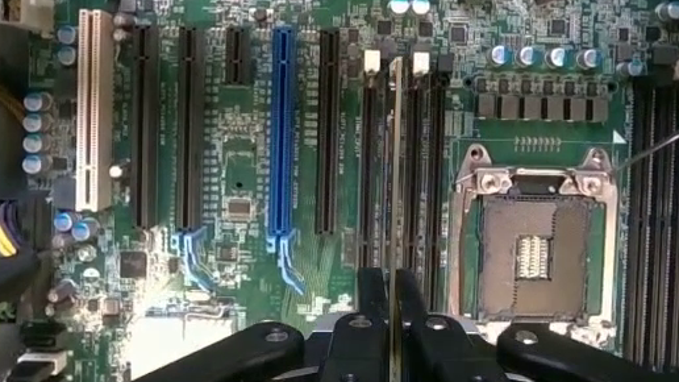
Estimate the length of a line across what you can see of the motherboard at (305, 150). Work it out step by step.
Real size ≈ 27.4 cm
Edge pixels: (25, 170), (636, 128)
Size in the image = sqrt((636 - 25)^2 + (170 - 128)^2) = 612 px
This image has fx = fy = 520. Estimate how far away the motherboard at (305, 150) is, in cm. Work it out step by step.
Depth = focal length * real size / size in the image = 520 * 27.4 / 612 = 23.3 cm
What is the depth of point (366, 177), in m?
0.234
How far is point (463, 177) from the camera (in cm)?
23.6
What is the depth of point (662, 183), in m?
0.234
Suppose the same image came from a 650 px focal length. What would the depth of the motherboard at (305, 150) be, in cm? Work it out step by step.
Depth = focal length * real size / size in the image = 650 * 27.4 / 612 = 29.1 cm
